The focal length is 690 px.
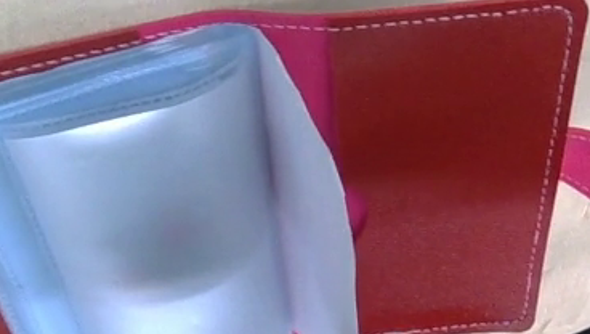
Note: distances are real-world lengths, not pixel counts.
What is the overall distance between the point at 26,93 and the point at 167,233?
0.040 meters

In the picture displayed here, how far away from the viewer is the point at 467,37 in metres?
0.155

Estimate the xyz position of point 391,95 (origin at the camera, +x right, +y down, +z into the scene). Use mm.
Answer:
(23, -16, 161)

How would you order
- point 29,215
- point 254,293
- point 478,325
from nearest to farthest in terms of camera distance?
1. point 29,215
2. point 254,293
3. point 478,325

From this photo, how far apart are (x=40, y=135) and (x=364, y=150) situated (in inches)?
2.84

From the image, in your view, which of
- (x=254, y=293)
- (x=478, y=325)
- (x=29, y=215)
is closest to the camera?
(x=29, y=215)

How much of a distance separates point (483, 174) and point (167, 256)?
0.263 ft

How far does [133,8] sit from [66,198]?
4.3 centimetres

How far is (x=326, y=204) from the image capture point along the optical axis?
15.5cm

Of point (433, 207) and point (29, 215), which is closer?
point (29, 215)

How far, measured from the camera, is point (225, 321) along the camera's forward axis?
170 mm

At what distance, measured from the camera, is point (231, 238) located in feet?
0.534

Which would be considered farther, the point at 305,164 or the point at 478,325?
the point at 478,325

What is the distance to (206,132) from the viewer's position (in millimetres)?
149

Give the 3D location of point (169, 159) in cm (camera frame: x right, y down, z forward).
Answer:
(-2.6, -0.1, 14.6)

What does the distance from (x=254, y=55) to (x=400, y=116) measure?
1.45 inches

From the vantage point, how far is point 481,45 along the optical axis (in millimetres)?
156

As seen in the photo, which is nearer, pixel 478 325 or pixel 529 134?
pixel 529 134

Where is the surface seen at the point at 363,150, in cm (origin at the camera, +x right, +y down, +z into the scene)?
(1.7, -0.4, 16.7)

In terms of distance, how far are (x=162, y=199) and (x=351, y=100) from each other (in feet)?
0.158

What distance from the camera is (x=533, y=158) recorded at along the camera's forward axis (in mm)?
171

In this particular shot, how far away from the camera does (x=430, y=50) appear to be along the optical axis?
15.6cm

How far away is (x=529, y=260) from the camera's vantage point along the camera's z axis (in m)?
0.187
